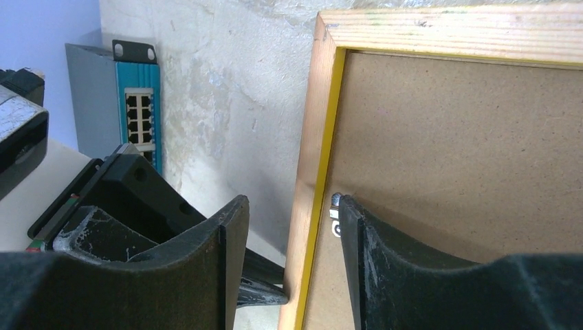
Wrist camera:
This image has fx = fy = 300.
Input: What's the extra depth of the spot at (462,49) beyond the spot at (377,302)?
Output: 2.1 cm
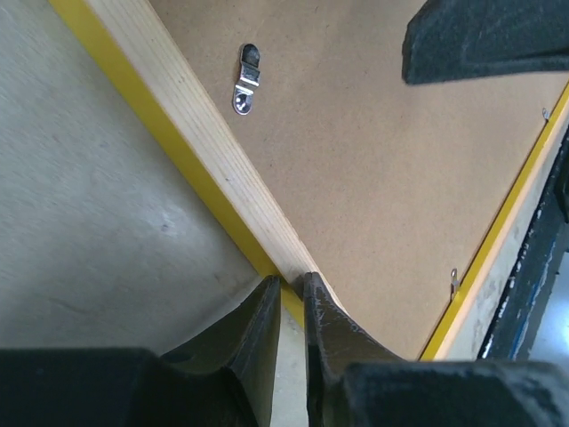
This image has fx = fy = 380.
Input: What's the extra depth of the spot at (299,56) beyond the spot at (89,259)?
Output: 3.5 cm
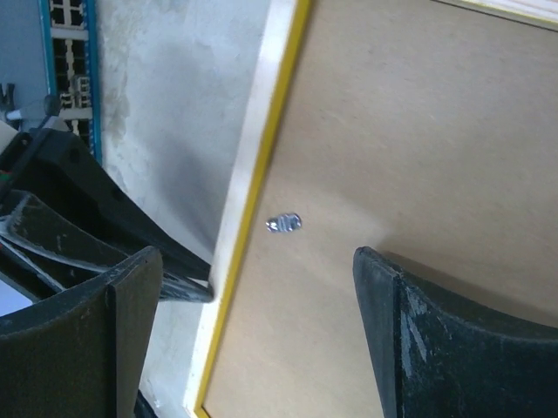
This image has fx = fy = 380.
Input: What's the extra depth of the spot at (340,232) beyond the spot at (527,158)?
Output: 5.6 cm
